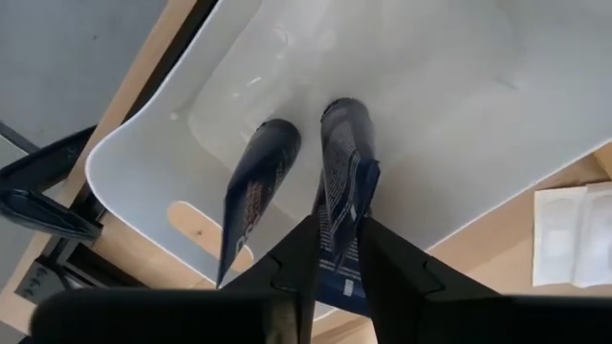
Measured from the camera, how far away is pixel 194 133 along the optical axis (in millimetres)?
207

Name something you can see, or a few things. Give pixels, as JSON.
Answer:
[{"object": "dark tube", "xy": [342, 162]}]

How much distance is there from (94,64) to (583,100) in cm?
131.7

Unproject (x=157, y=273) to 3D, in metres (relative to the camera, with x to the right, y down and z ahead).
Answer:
(-0.138, 0.090, 0.279)

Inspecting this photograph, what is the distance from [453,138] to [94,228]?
0.265 meters

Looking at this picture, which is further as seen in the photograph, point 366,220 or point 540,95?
point 540,95

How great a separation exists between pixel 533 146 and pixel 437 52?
0.231 ft

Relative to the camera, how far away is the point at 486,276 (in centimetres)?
23.9

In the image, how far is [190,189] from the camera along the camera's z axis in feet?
0.614

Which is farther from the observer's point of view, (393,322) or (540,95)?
(540,95)

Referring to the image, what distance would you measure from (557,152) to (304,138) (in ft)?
0.423

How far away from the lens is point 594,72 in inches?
4.72

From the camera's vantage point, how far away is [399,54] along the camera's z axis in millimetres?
170

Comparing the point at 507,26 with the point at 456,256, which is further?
the point at 456,256

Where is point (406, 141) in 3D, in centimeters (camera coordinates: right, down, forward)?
(6.2, -2.1, 19.4)

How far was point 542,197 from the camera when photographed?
0.662 feet

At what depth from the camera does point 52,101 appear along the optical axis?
1.151 m

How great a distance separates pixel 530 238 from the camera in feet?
0.714
